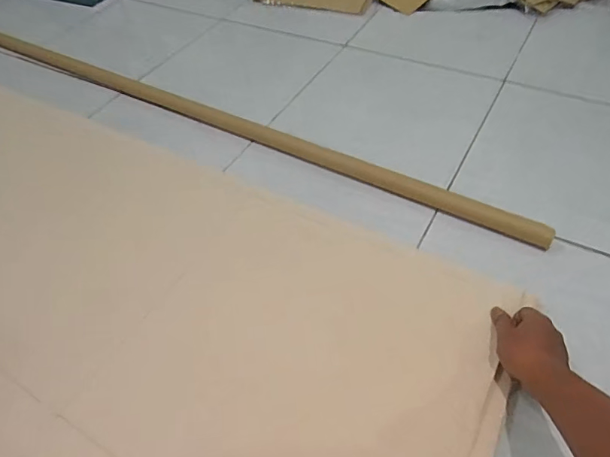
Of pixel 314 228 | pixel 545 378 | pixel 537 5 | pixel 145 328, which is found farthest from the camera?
pixel 537 5

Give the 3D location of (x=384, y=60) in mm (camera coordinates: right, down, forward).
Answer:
(195, -410, 1063)

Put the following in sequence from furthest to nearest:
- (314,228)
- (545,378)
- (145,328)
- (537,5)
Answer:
(537,5), (314,228), (145,328), (545,378)

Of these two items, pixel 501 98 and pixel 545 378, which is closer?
pixel 545 378

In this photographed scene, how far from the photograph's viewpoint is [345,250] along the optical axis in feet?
2.26

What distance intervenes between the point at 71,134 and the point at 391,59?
735 millimetres

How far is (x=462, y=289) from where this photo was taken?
0.61 metres

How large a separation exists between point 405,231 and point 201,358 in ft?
1.22

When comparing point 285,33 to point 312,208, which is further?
point 285,33

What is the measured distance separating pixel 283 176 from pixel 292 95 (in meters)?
0.29

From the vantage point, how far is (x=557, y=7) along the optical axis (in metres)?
1.09

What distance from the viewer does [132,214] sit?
693 mm

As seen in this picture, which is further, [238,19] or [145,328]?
[238,19]

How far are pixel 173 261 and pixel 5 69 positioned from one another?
0.88 meters

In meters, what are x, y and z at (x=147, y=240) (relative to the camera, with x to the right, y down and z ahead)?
(-0.239, 0.018, 0.671)

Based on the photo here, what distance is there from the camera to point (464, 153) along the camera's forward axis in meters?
0.84

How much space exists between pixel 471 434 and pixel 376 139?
0.59m

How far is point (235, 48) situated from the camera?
42.48 inches

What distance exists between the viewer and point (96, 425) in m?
0.54

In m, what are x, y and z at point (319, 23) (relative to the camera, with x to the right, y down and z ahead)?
(0.038, -0.536, 1.143)

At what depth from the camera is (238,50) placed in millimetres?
1072

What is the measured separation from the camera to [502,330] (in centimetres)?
54.6

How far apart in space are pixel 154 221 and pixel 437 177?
50.7 centimetres
